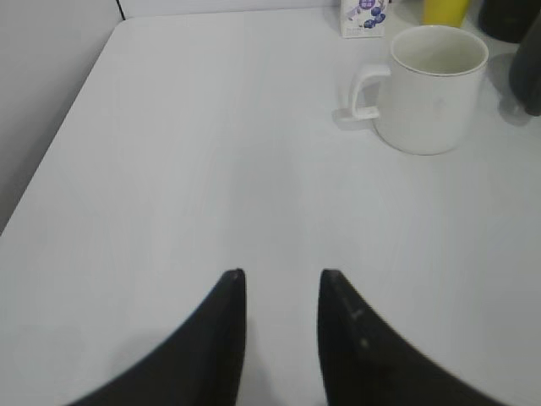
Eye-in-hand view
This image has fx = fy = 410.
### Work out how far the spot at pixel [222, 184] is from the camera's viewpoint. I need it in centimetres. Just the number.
38

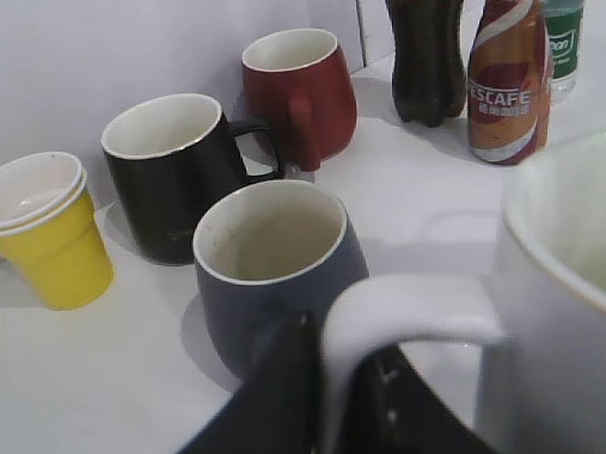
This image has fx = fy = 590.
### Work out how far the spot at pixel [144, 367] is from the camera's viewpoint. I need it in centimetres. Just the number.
35

